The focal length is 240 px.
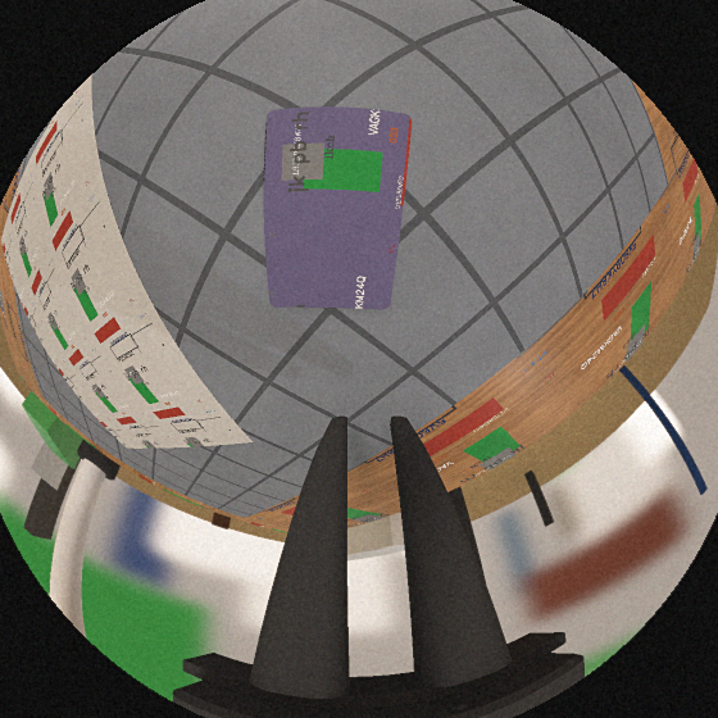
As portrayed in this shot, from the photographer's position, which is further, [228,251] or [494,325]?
[494,325]

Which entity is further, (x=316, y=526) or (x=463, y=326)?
(x=463, y=326)

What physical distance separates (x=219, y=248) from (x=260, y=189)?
3.1 cm

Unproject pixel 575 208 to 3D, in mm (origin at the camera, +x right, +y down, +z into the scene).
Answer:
(113, -79, 73)

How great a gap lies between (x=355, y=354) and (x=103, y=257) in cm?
15.8

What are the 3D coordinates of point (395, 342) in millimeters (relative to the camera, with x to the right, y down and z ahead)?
(18, -8, 120)

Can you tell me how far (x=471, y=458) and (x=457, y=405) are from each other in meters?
0.099

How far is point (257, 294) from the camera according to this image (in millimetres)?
99

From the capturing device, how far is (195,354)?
0.116m

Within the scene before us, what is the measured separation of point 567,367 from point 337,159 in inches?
8.26

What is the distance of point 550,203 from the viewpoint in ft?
0.244

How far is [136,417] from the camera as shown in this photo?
0.149 m

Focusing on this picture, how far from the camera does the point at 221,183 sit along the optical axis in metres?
0.068

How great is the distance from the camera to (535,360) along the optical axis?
5.46 inches

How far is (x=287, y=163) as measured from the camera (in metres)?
0.067

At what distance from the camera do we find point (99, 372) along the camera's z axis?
0.116 meters

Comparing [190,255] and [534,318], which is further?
[534,318]
